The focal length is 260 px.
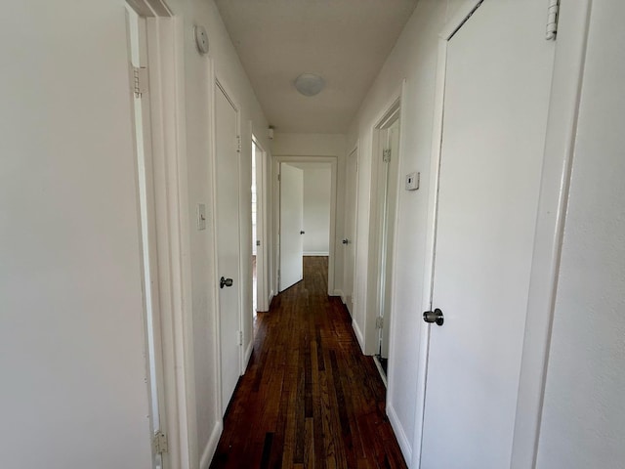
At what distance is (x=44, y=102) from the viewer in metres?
0.54

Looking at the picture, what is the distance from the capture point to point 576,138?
52 centimetres

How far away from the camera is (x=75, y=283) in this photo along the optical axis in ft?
2.04

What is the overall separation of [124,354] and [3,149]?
0.62 meters

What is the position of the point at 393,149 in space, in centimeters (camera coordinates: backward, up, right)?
(-216, 71, 68)

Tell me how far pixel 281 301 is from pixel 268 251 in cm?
82

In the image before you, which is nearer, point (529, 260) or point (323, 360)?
point (529, 260)

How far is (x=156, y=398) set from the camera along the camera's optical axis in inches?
42.0

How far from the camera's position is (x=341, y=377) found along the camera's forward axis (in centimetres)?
206

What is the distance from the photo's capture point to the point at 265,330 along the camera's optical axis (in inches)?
110

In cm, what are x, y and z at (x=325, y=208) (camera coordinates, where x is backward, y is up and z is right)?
(-707, 71, 36)

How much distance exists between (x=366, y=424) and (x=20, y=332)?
1.75 meters

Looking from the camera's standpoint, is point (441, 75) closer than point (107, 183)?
No

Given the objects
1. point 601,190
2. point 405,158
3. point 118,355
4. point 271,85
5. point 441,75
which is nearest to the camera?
point 601,190

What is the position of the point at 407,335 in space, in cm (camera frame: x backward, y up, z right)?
(-140, -55, 52)

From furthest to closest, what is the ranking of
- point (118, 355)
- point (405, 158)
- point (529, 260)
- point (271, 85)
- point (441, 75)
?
point (271, 85), point (405, 158), point (441, 75), point (118, 355), point (529, 260)

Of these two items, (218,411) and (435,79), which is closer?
(435,79)

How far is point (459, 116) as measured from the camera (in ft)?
3.15

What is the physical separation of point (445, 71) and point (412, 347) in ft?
4.20

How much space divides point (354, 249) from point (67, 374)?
8.32 ft

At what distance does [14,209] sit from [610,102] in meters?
1.13

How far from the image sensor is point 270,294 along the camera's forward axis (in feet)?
11.8

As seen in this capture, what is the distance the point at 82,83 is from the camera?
0.62 meters
